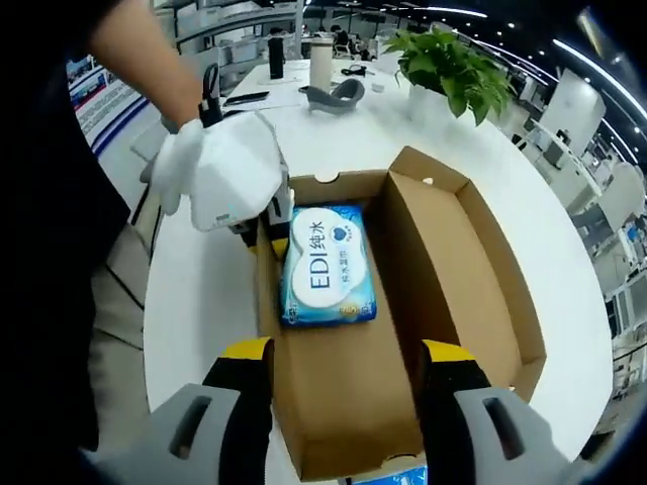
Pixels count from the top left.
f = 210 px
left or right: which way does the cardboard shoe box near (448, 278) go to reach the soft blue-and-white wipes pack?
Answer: left
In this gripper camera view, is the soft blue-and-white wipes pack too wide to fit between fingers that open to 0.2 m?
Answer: no
